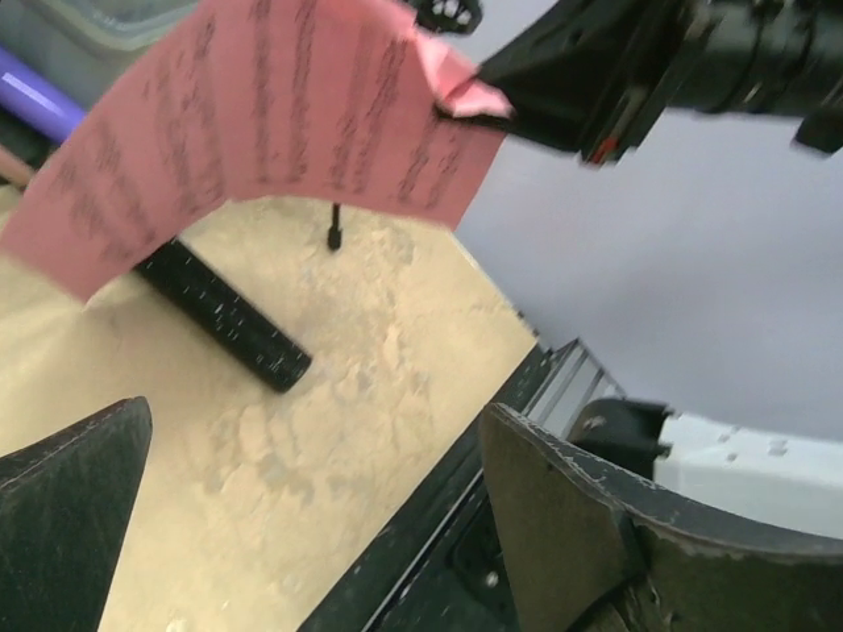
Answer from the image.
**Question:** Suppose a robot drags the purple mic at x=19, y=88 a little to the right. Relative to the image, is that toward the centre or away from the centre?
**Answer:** toward the centre

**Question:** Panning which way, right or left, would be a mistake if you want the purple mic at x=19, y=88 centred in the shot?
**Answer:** right

